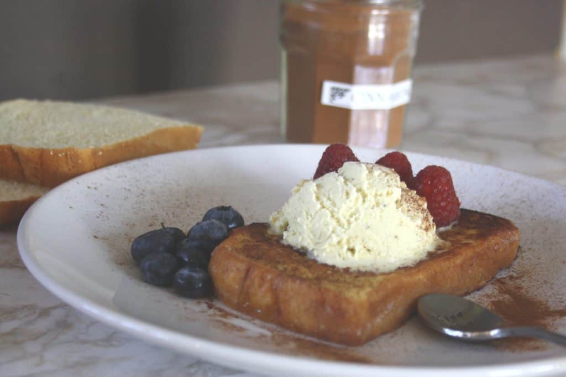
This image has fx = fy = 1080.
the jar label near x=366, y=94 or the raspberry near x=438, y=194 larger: jar label
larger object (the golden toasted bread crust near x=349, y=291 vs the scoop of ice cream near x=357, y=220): golden toasted bread crust
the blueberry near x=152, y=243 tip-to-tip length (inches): 0.7
